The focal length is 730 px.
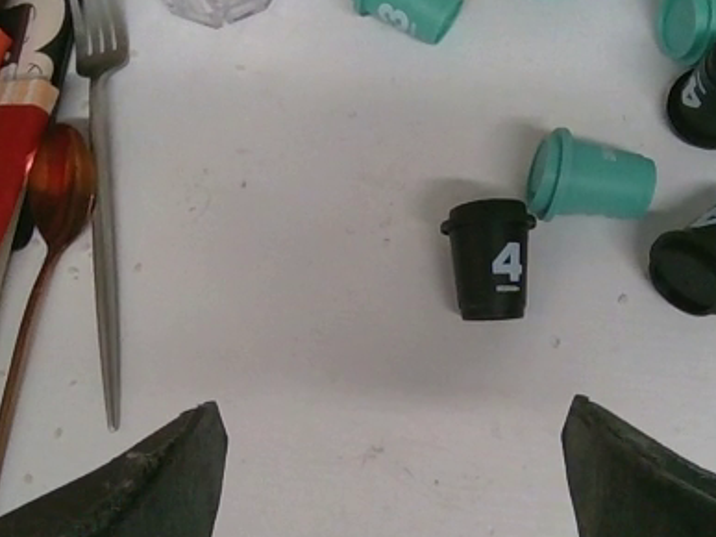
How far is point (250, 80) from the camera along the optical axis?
341 mm

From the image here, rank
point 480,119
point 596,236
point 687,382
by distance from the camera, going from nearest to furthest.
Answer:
point 687,382
point 596,236
point 480,119

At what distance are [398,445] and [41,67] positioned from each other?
0.239m

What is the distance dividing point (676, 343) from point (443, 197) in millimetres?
110

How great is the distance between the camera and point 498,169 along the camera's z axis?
0.312 meters

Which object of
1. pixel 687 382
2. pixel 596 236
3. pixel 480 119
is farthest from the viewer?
pixel 480 119

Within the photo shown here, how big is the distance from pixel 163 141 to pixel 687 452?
25.8cm

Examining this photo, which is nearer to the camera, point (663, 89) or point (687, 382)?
point (687, 382)

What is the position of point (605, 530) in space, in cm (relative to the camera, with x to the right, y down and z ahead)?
(3.8, 4.0, 10.9)

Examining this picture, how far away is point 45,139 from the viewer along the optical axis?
1.062ft

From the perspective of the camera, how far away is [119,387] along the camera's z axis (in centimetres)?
30.4

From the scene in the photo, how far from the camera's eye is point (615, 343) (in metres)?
0.284

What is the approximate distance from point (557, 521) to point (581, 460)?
0.526 feet

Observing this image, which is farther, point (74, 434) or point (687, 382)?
point (74, 434)

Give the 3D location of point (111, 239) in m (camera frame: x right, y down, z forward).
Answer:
(-0.111, -0.013, 0.325)

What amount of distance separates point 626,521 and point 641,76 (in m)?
0.258

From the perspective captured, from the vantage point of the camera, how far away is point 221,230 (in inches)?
12.62

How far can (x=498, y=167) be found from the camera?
31.2 centimetres

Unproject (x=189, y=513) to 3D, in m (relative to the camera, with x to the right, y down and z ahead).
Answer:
(-0.028, 0.041, 0.118)

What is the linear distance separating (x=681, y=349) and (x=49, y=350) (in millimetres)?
263

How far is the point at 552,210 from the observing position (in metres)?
0.280

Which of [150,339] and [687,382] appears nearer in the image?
[687,382]

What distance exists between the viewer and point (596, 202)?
0.920ft
